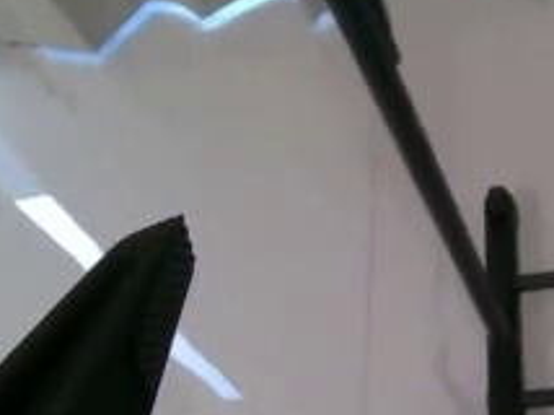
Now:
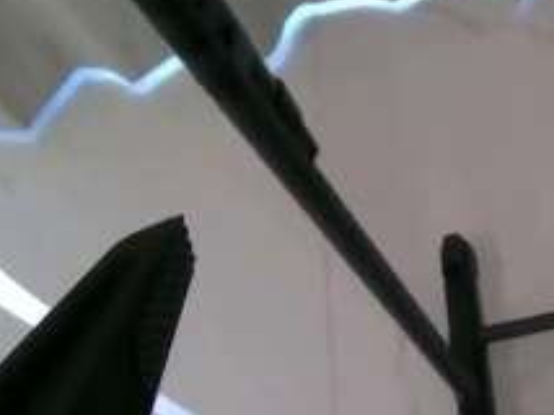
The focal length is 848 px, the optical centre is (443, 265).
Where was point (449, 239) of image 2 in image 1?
[494, 191]
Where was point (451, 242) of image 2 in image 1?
[496, 194]
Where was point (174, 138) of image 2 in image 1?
[230, 77]
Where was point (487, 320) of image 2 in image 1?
[524, 270]
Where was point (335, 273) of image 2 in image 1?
[381, 214]
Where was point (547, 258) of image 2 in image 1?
out of view
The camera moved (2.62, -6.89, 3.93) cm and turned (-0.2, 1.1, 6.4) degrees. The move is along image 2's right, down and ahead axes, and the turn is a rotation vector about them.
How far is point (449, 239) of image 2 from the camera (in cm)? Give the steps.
In image 1: (494, 191)
Lens distortion: small
Without the rotation = (494, 191) rotated by (0.2, -1.1, -6.4) degrees = (469, 184)
Parallax in y = 184 - 239 = -55 px
Pixels from centre = 184 - 265 = -81 px
Depth = (focal length * move down - pixels from centre * move ahead) / parallax = (848 * (-6.89) - (-81) * 3.93) / (-55) = (-5842.72 - (-318.33)) / (-55) = -5524.39 / (-55) = 100.4 cm
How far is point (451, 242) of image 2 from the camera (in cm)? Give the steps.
In image 1: (496, 194)
Lens distortion: small
Without the rotation = (496, 194) rotated by (0.2, -1.1, -6.4) degrees = (471, 187)
Parallax in y = 187 - 242 = -55 px
Pixels from centre = 187 - 265 = -78 px
Depth = (focal length * move down - pixels from centre * move ahead) / parallax = (848 * (-6.89) - (-78) * 3.93) / (-55) = (-5842.72 - (-306.54)) / (-55) = -5536.18 / (-55) = 100.7 cm
